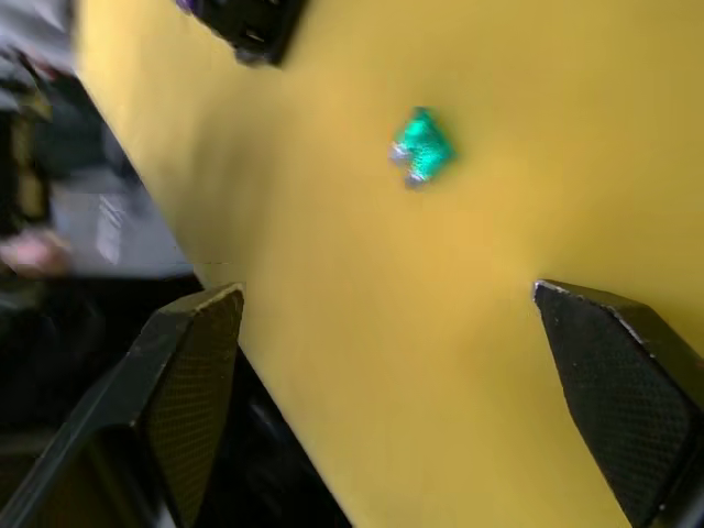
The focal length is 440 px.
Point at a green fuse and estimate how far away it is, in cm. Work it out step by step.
Position in the image: (420, 149)
Opposite edges: (404, 125), (436, 176)
Apparent size = √((436 − 404)² + (176 − 125)²) = 60 px
Physical size ≈ 1.6 cm
Depth = focal length × physical size ÷ apparent size = 440 × 1.6 ÷ 60 = 11.7 cm
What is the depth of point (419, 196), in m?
0.13
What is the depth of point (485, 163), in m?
0.11
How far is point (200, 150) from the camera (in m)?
0.26
